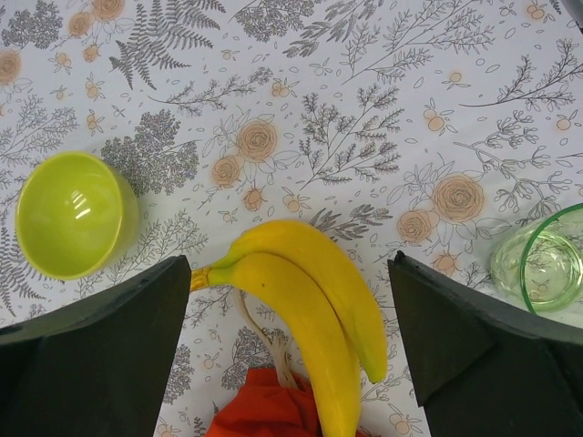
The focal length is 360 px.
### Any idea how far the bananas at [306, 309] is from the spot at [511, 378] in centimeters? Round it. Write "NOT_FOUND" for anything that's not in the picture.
18 cm.

